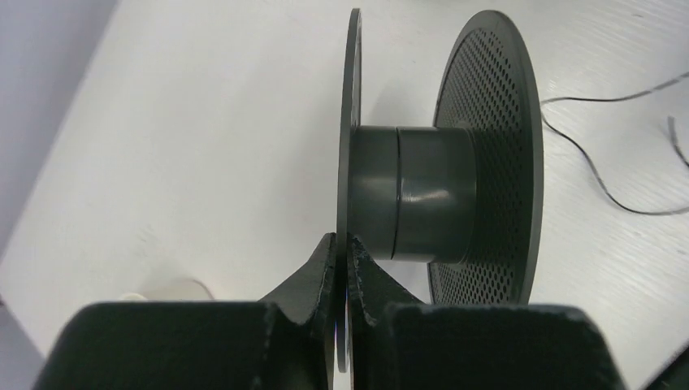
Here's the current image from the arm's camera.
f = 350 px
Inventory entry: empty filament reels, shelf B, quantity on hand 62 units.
> Determine whether the spot at pixel (261, 216) is positioned farther from the camera than the black spool near (422, 192). Yes or no?
yes
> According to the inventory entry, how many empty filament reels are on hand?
There are 62 units on hand.
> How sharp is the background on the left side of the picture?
Blurry and out of focus
> Out of the spot at pixel (245, 58) and the spot at pixel (433, 185), which is closer in?
the spot at pixel (433, 185)
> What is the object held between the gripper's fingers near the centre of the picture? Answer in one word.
Spool
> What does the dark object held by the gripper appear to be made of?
Dark grey plastic
